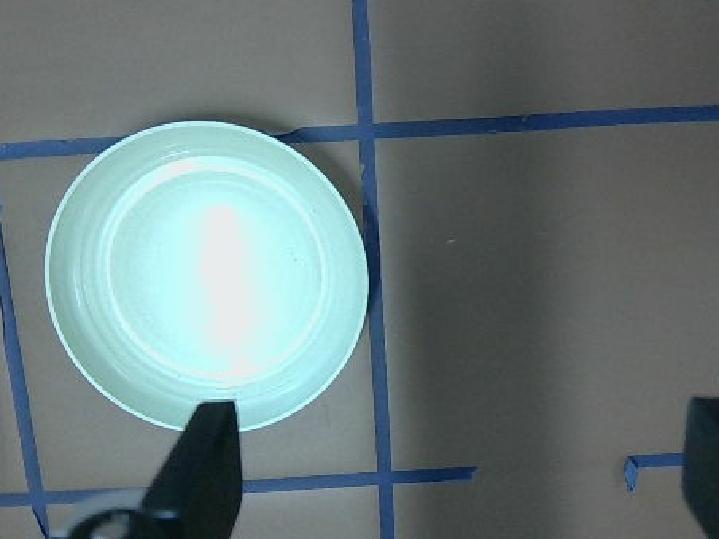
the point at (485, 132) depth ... 18.2 in
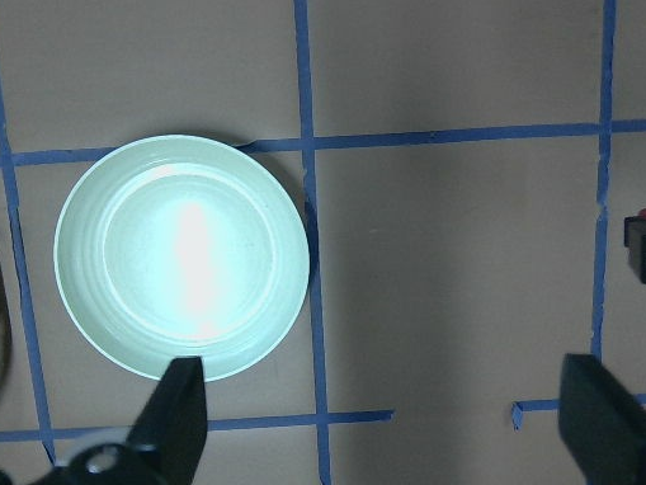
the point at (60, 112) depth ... 18.3 in
